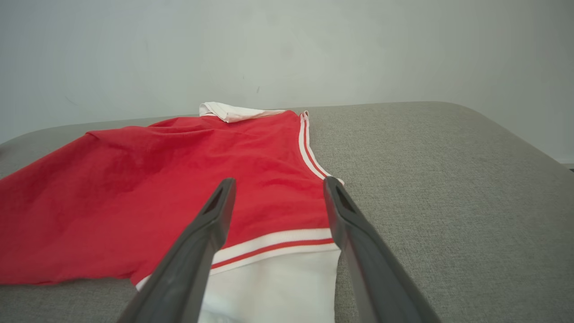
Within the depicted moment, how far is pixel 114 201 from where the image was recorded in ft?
0.722

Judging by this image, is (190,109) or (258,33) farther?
(190,109)

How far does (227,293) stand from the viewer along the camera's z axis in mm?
149

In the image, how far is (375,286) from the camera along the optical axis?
0.208 ft

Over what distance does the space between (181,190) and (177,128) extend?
92mm

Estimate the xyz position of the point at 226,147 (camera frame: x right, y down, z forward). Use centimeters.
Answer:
(-7.6, -3.9, 27.3)

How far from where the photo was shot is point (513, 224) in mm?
177

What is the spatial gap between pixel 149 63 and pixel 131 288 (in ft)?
1.918

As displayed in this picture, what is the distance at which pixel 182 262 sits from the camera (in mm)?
67

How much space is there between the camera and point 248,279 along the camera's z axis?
0.512 feet

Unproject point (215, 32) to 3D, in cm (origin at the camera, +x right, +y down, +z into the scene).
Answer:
(-16.6, -33.8, 49.8)

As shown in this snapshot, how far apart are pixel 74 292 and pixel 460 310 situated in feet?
0.913

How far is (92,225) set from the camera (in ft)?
0.659

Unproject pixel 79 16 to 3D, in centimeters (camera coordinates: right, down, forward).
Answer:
(-49.6, -38.9, 48.8)

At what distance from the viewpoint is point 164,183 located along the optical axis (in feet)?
0.780

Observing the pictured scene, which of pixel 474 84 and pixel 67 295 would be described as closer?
pixel 67 295

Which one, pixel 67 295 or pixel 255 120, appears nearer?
pixel 67 295

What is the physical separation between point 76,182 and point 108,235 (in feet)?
0.275

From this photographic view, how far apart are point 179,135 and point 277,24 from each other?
38.0 centimetres

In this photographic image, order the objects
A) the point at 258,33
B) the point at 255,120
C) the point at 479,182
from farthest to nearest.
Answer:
the point at 258,33, the point at 255,120, the point at 479,182

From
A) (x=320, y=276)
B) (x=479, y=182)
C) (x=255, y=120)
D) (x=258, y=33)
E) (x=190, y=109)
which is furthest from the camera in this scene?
(x=190, y=109)

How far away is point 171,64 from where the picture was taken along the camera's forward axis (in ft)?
1.780

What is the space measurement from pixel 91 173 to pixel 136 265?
0.129 m
